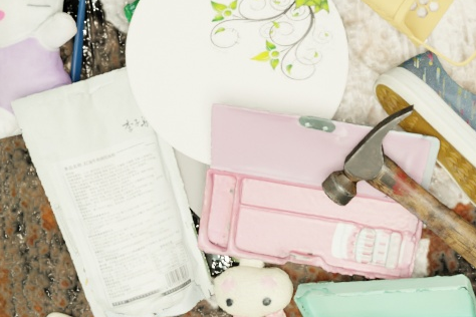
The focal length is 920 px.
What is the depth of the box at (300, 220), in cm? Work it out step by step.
Edges: (204, 191), (421, 223)
Real size ≈ 22.8 cm
Size in pixels = √((421 - 204)² + (223 - 191)²) = 219 px
Depth = focal length × real size / size in pixels = 920 × 22.8 / 219 = 95.8 cm
